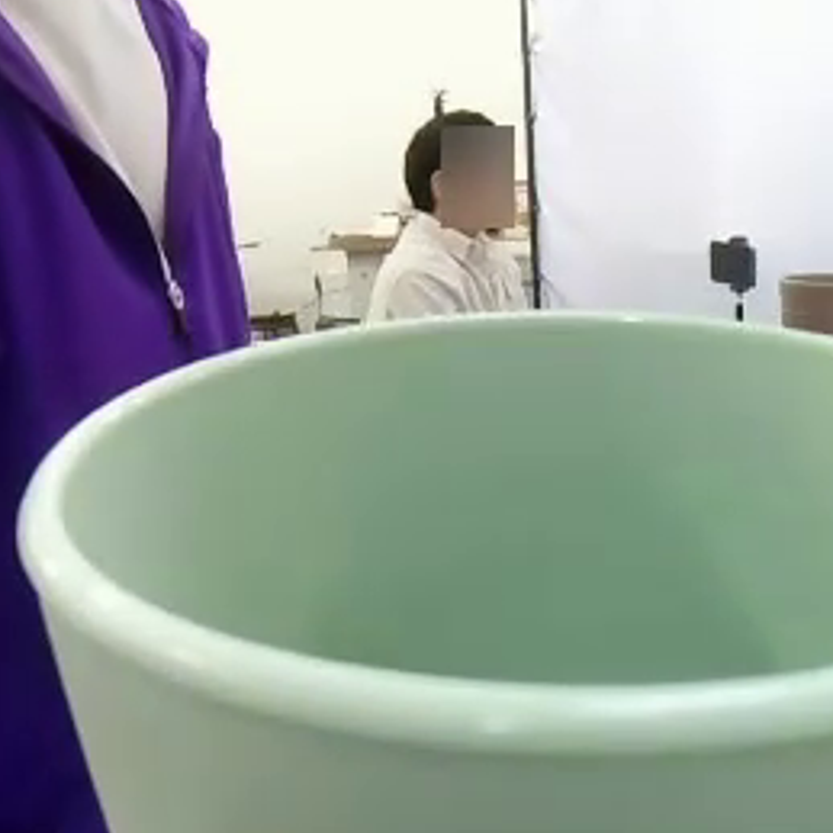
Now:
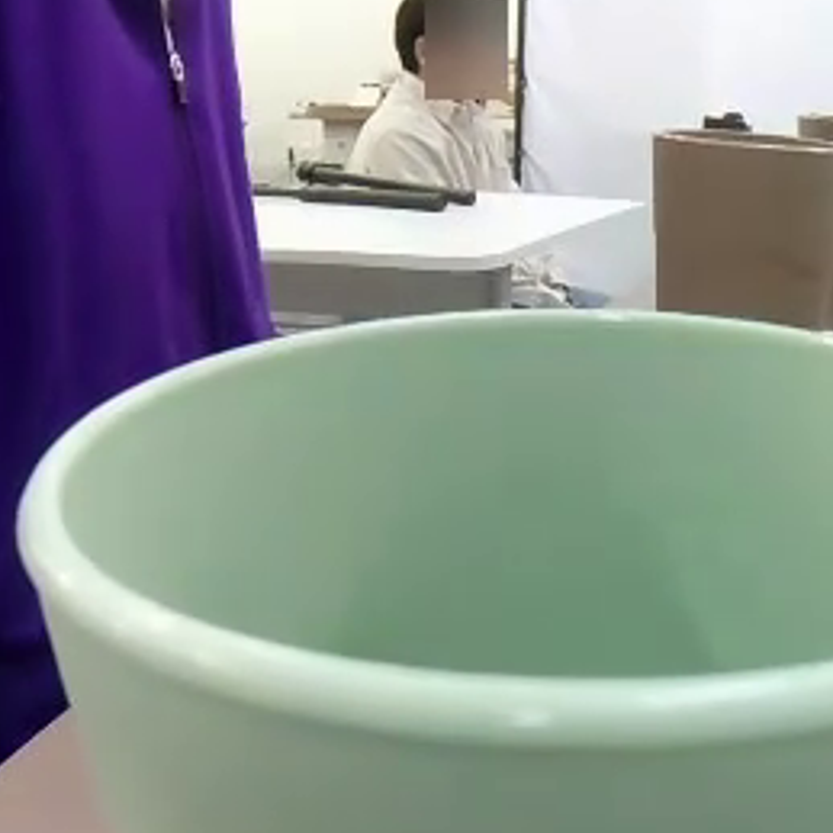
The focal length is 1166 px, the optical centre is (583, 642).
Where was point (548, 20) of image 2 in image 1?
[555, 145]
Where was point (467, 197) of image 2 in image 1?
hidden
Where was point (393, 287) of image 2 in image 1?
hidden
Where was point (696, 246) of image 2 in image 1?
hidden
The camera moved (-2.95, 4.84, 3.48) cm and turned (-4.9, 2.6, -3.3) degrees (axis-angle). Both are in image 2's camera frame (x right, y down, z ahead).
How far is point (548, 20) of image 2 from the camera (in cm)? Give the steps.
Match in image 1: (555, 145)
Lens distortion: too large to triangulate
Depth by eye ≈ 315.0 cm
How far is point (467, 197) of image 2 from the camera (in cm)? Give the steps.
Match in image 1: hidden, so can't triangulate
Depth by eye ≈ 150.0 cm
